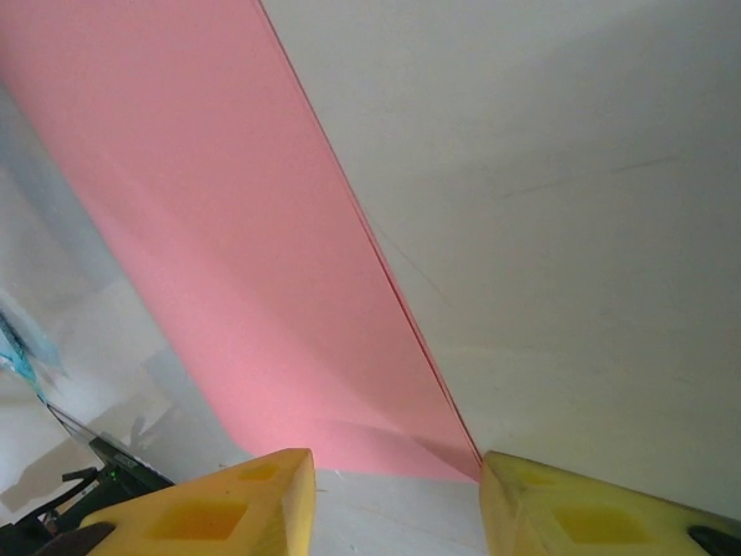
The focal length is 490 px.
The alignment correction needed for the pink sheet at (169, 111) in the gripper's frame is 0.043 meters left and 0.063 meters up.
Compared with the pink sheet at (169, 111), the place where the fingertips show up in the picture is lower.
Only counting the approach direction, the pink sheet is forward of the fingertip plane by 0.026 meters.
